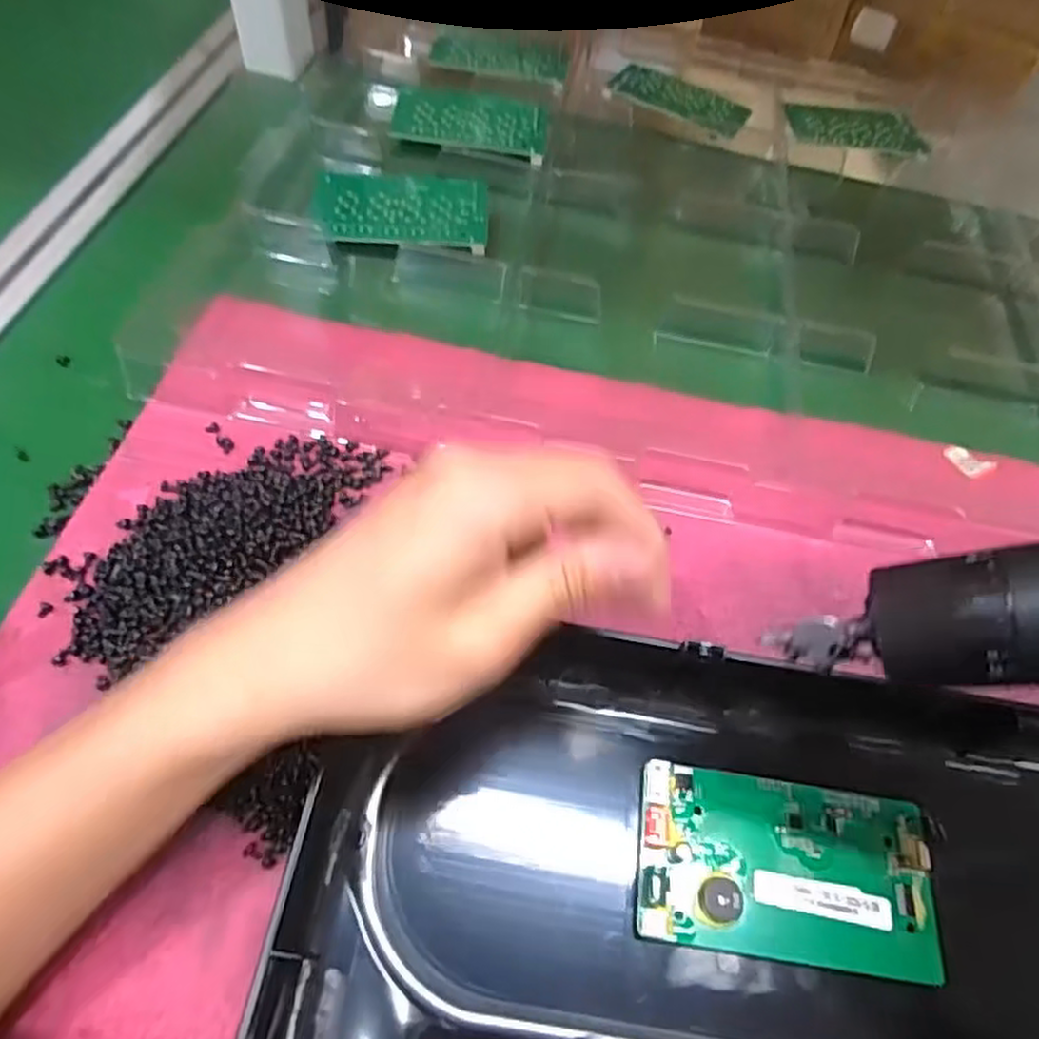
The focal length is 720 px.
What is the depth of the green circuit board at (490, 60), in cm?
55.6
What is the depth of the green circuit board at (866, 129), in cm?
54.6
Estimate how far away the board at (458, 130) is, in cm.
49.5
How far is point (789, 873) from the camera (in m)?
0.257
